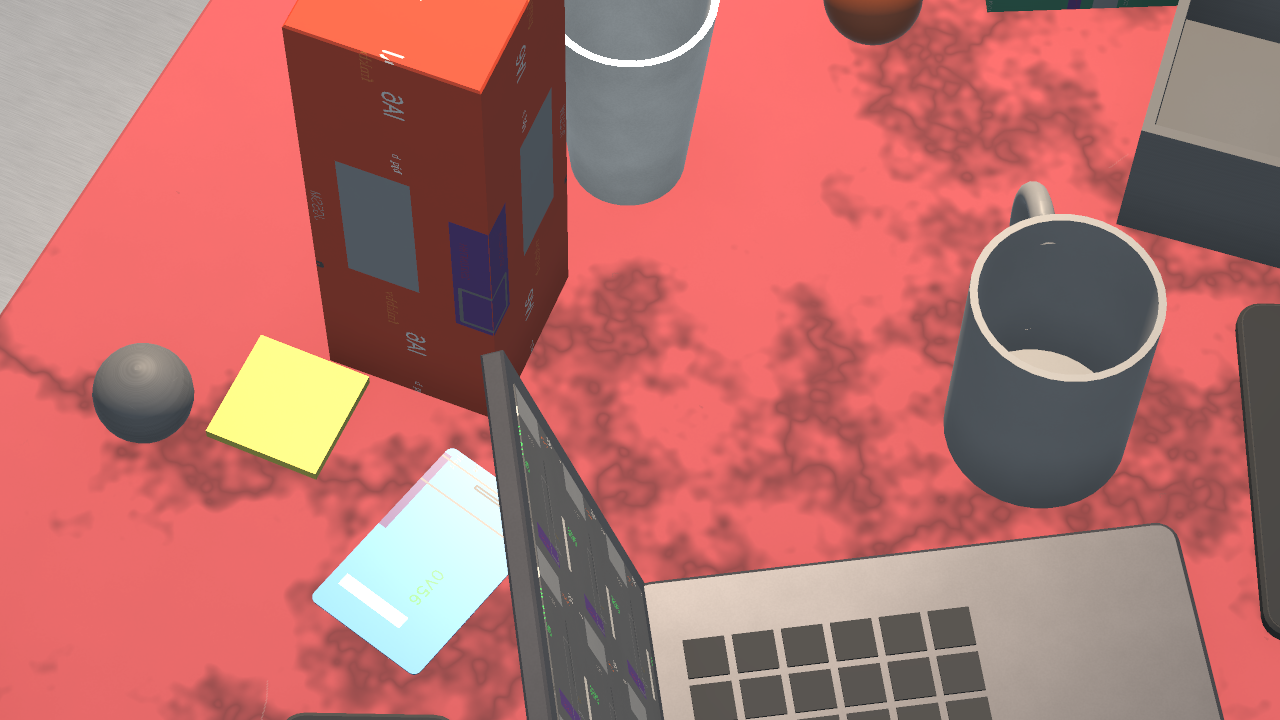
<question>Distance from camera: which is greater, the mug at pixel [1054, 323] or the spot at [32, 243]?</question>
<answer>the spot at [32, 243]</answer>
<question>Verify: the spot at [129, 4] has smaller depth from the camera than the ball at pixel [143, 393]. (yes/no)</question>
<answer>no</answer>
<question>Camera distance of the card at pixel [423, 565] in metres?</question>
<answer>1.21 m</answer>
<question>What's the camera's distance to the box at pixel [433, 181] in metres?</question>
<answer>1.11 m</answer>
